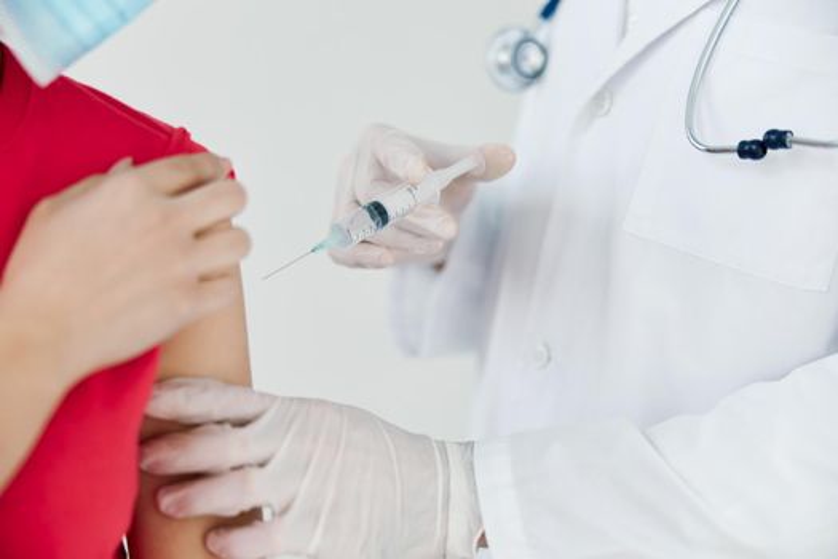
The camera depth at the surface at (x=628, y=315) is 34.5 inches.
From the viewpoint of this photo, the white latex glove near (x=398, y=170) is 32.9 inches away.
The z-distance from the camera to the surface at (x=133, y=297) is 24.2 inches.
A string stretched from the syringe near (x=387, y=210) to the syringe barrel near (x=374, y=216) would measure 0.4 inches.
Between the syringe barrel near (x=374, y=216) and the surface at (x=573, y=154), the one lying at greater depth is the surface at (x=573, y=154).
As the crow flies, the surface at (x=573, y=154) to the white latex glove near (x=398, y=170) is 5.3 inches.
The camera sees the syringe near (x=387, y=210) at a depth of 31.0 inches.
